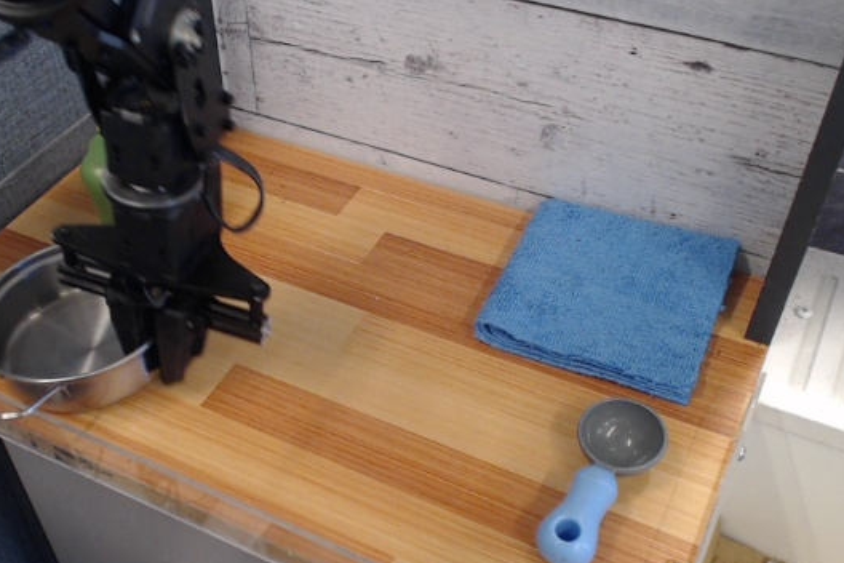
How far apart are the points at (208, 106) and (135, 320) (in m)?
0.111
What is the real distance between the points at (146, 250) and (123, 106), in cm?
6.5
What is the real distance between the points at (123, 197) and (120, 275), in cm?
5.9
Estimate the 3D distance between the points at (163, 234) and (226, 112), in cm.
5.5
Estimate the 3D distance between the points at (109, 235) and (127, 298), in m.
0.029
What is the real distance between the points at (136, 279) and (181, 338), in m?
0.033
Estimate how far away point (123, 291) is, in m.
0.427
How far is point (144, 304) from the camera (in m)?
0.437
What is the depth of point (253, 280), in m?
0.418
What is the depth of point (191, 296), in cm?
42.3
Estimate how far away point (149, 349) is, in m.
0.458
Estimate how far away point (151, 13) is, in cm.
31.6
